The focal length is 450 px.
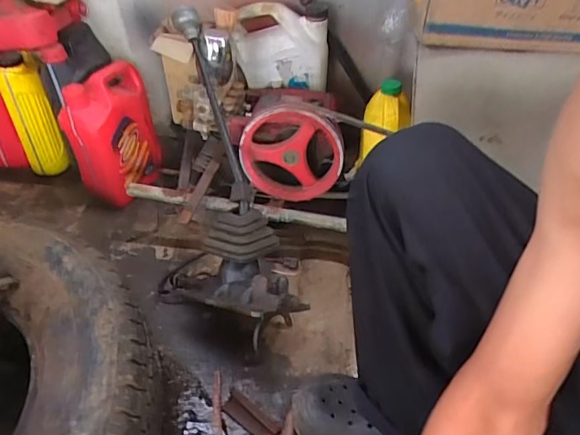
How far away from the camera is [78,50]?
986 millimetres

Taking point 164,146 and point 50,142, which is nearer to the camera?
point 50,142

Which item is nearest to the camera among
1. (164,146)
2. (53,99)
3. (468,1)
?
(468,1)

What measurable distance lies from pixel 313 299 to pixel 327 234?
0.16 m

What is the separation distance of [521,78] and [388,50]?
0.40 meters

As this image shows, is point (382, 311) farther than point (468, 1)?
No

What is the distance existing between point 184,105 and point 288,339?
47.6 cm

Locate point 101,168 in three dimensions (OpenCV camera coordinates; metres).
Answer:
(-0.403, -0.105, 0.959)

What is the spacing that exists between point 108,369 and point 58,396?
0.07 metres

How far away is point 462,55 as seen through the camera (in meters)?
0.71

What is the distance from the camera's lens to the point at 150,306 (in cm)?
85.0

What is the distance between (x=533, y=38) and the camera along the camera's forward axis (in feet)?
2.30

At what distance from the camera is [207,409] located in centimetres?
69.9

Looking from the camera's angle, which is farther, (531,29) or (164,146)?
(164,146)

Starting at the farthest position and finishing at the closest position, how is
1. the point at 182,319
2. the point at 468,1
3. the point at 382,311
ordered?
the point at 182,319, the point at 468,1, the point at 382,311

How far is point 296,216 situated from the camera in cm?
85.9

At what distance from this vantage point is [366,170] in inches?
16.00

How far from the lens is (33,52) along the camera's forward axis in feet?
3.00

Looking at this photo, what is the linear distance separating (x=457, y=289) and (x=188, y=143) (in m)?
0.66

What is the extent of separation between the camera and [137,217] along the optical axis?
39.13 inches

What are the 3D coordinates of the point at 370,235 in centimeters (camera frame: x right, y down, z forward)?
(7.6, 1.7, 42.5)

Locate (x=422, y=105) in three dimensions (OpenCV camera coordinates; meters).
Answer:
(0.218, -0.185, 0.740)

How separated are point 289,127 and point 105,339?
460 mm
